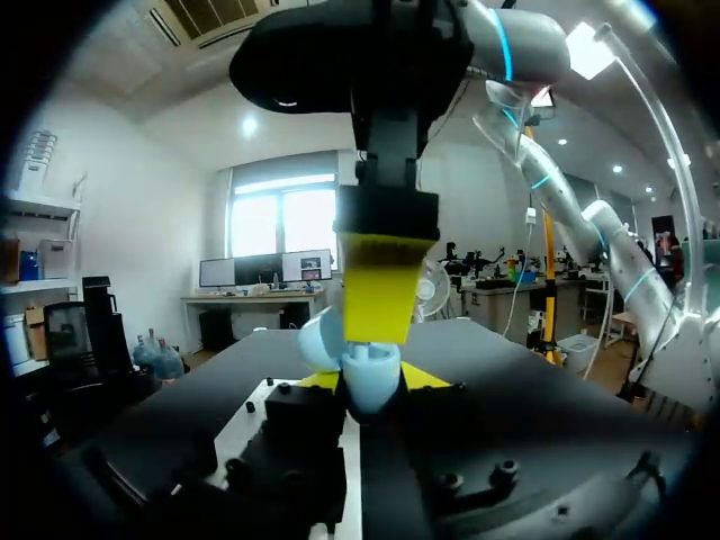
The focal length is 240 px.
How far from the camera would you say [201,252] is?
2.55 meters

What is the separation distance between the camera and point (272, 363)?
1.391ft

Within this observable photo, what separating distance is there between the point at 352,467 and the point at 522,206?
3.55 meters

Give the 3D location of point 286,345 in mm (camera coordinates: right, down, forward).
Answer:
(-210, 177, 548)

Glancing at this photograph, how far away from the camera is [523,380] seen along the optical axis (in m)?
0.27

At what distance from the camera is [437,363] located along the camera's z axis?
39.4 cm

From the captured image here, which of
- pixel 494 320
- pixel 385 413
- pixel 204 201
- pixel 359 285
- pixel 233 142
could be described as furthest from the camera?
pixel 204 201

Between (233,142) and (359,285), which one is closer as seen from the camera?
(359,285)

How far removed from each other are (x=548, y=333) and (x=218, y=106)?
10.201 feet

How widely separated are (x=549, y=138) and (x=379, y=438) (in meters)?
3.75

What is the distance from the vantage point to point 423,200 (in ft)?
0.20

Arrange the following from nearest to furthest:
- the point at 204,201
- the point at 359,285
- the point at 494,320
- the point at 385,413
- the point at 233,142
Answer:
the point at 359,285 < the point at 385,413 < the point at 494,320 < the point at 233,142 < the point at 204,201

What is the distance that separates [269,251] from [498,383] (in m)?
3.06

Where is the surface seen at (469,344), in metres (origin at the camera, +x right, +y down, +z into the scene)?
(0.217, 0.152, 0.470)

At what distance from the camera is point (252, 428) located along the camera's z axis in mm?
205

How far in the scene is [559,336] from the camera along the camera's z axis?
150.2 cm

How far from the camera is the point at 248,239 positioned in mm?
2905

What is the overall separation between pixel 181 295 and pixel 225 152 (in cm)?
187.3

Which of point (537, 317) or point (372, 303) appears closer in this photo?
point (372, 303)

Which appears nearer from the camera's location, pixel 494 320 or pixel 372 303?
pixel 372 303

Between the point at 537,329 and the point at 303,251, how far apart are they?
2.36 metres

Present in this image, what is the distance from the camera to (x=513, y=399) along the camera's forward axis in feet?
0.76

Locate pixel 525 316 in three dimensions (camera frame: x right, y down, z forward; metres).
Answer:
(1.228, 0.328, 1.558)
